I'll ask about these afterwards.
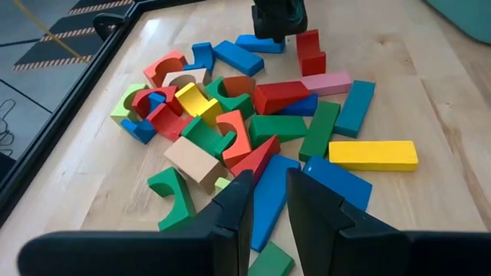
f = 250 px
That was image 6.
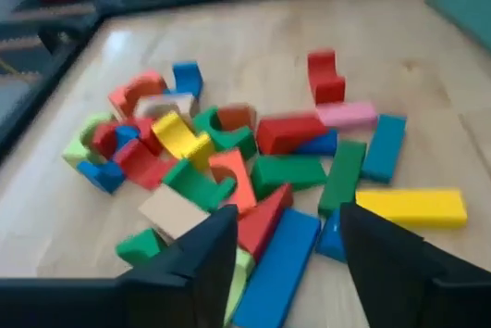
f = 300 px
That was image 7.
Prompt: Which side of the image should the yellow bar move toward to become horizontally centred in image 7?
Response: left

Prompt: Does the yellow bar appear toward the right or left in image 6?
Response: right

